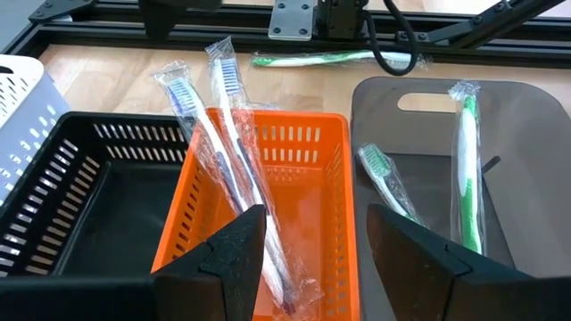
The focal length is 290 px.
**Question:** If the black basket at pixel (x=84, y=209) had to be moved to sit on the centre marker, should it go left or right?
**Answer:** Right.

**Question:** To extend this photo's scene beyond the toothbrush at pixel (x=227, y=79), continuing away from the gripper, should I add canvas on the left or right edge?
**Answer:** Left.

